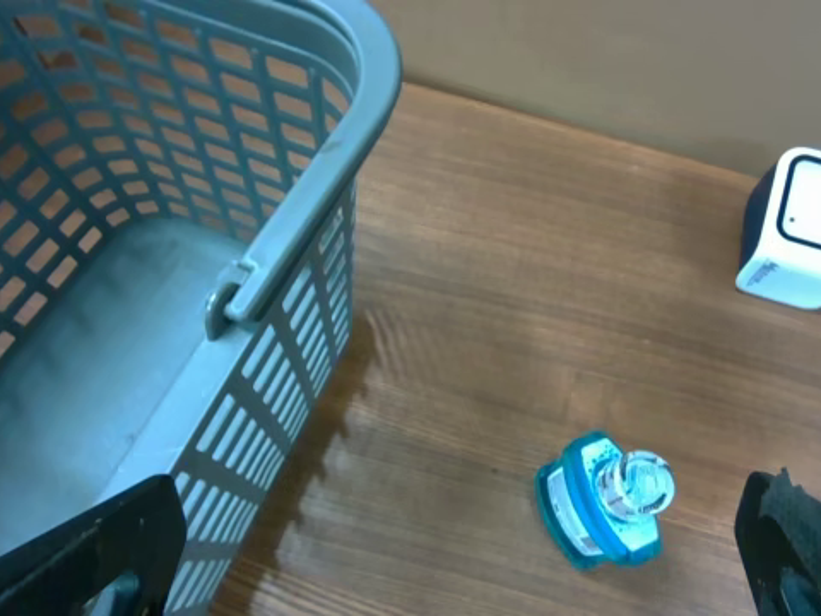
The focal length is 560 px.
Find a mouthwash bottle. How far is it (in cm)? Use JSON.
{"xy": [604, 486], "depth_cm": 29.9}
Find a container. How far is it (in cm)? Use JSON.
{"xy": [147, 130], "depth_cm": 40.5}
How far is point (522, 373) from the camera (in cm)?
48.5
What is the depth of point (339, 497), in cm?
43.0
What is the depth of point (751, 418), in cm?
47.9
